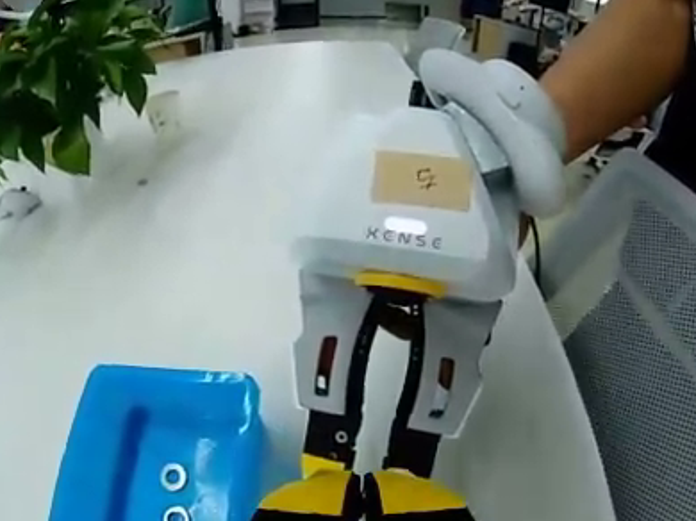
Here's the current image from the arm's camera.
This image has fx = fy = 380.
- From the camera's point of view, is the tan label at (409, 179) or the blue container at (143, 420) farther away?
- The blue container
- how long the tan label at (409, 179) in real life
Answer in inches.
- 1.0 inches
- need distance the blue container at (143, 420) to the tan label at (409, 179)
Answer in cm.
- 25.0 centimeters
